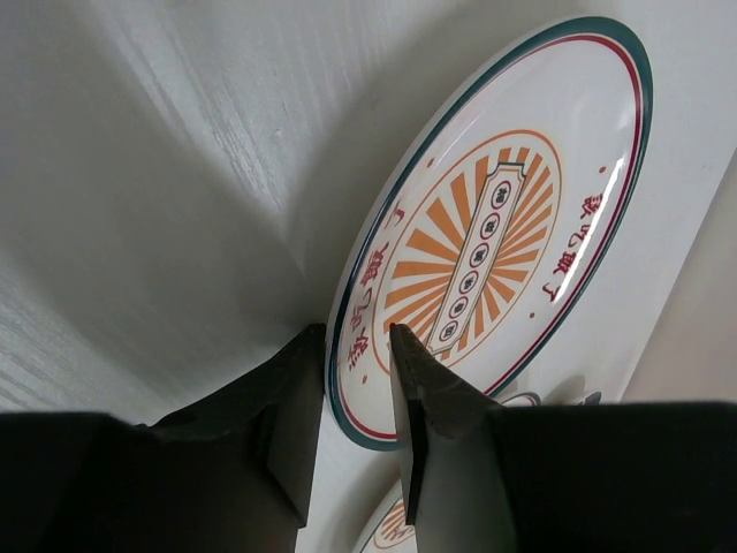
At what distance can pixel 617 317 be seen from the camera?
1.326ft

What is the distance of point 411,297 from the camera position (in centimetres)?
16.3

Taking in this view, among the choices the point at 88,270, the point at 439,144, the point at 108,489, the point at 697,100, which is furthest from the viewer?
the point at 697,100

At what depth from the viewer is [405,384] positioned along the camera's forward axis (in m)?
0.093

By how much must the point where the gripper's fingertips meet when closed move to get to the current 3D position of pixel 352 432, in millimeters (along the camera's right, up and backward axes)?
(-1, -38, -13)

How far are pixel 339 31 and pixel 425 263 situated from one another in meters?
0.080

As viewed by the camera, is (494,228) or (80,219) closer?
(80,219)

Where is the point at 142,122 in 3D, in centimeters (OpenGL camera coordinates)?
(-4.4, 3.1, -8.5)

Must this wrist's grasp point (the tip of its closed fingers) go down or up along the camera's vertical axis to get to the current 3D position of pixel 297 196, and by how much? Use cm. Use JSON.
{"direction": "up", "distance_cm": 3.8}

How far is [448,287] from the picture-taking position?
17.6 cm

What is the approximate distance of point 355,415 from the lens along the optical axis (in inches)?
6.42

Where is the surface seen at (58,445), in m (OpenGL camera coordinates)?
(-0.023, -0.012, -0.033)

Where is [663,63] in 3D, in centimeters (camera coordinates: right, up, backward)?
(13.8, 10.3, -21.0)

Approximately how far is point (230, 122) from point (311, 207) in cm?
3.2

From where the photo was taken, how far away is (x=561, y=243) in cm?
22.0

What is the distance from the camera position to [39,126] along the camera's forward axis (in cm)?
7.6

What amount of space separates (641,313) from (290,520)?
0.487 m

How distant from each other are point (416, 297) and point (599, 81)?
4.04 inches

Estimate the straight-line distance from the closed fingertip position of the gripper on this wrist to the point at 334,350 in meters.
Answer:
0.016

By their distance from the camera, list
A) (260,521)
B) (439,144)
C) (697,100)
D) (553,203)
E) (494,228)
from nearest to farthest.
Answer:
(260,521) < (439,144) < (494,228) < (553,203) < (697,100)

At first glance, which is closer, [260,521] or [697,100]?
[260,521]

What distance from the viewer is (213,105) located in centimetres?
9.2

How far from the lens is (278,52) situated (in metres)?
0.094

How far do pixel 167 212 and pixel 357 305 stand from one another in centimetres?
6.0

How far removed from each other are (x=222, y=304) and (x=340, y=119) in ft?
0.185

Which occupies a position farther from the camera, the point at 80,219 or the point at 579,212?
the point at 579,212

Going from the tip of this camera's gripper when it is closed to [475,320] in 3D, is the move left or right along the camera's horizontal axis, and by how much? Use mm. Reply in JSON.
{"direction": "right", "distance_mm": 53}
